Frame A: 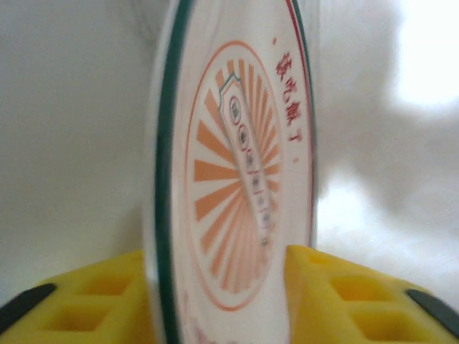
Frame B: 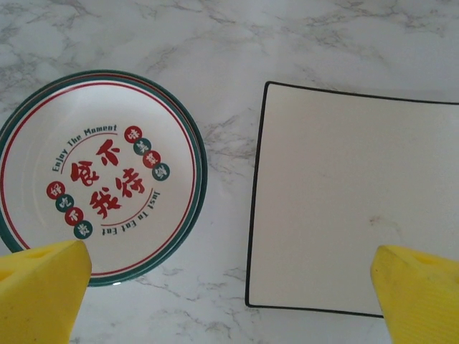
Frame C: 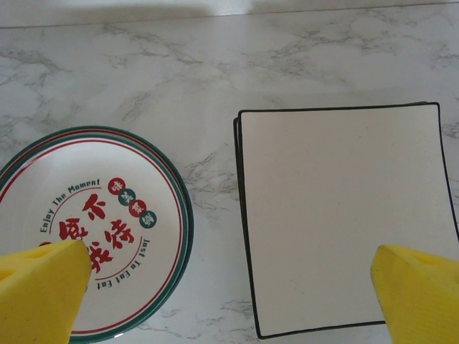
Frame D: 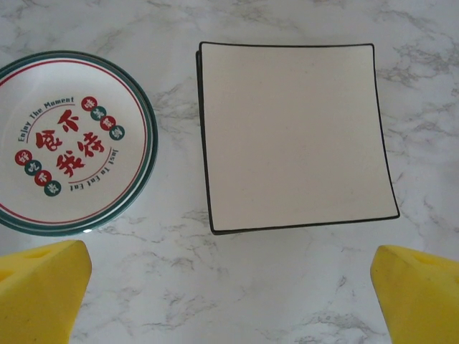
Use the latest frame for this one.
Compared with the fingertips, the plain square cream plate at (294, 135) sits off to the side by 7.4 centimeters right.
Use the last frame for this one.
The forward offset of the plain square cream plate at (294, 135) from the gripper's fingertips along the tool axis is 24.7 centimeters.
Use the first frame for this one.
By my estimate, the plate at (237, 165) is 14.8 centimeters from the camera.
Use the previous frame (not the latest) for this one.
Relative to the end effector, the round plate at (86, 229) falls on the left.
